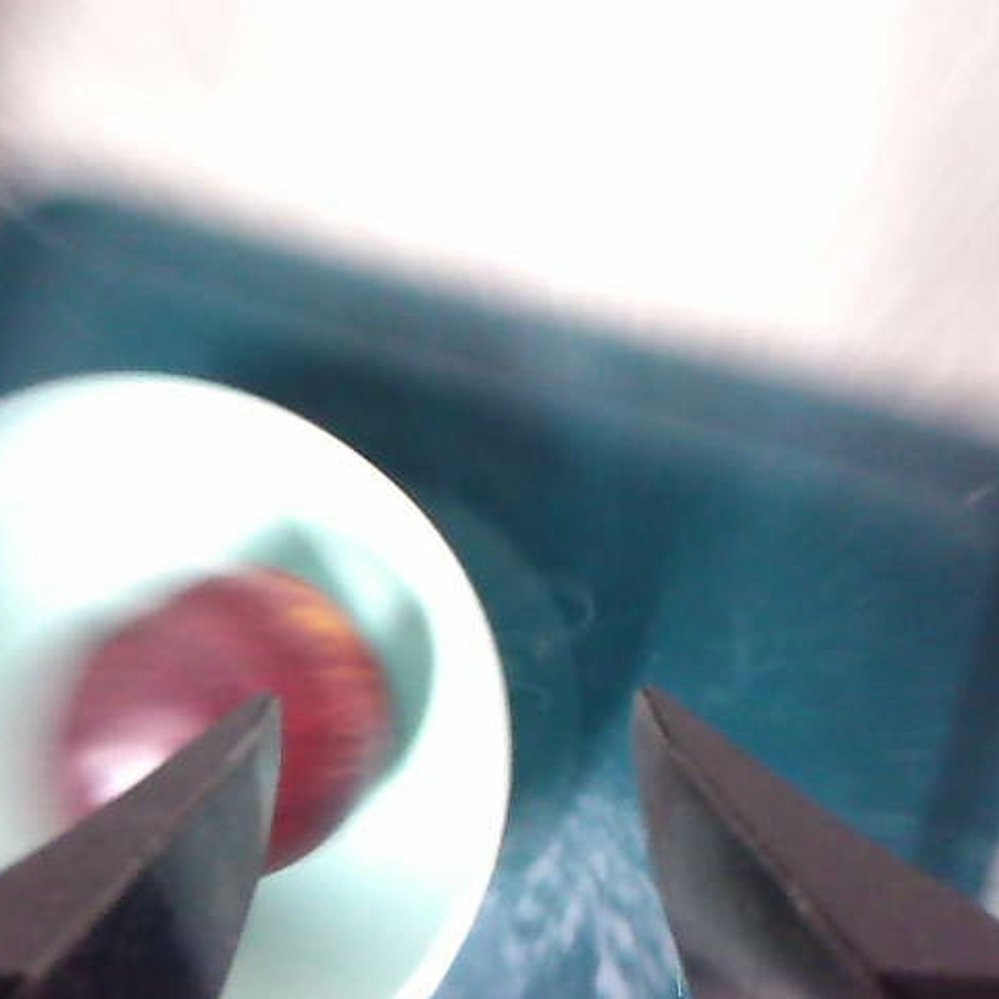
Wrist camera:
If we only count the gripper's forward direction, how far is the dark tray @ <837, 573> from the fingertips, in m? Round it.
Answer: 0.08 meters.
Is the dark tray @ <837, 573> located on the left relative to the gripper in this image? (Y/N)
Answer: N.
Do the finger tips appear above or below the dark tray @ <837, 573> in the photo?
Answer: Below.
